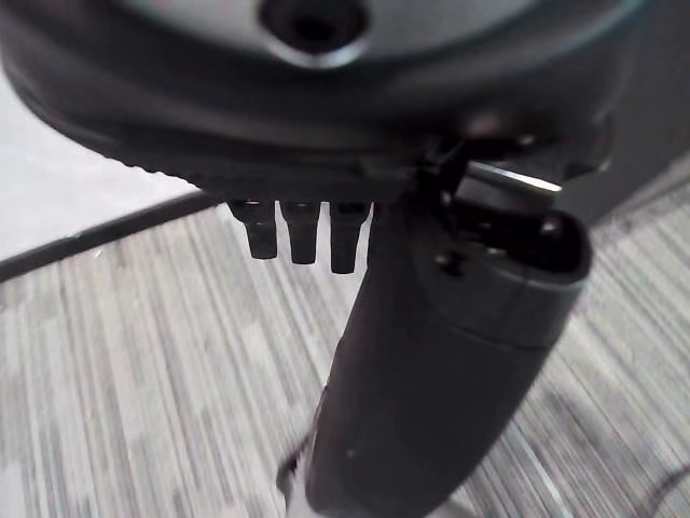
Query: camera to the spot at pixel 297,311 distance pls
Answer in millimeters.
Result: ~616 millimeters
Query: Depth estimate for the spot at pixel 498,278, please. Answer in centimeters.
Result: ~6.2 centimeters
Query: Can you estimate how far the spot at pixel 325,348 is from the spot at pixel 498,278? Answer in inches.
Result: ~21.7 inches
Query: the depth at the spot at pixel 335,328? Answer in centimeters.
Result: ~60.3 centimeters
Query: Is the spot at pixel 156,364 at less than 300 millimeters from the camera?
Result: no
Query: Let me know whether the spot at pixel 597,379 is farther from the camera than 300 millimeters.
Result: yes
